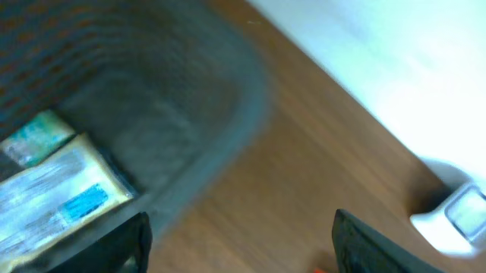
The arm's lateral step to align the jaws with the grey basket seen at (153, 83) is sixteen centimetres left.
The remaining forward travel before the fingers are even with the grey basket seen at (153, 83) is thirty-five centimetres.
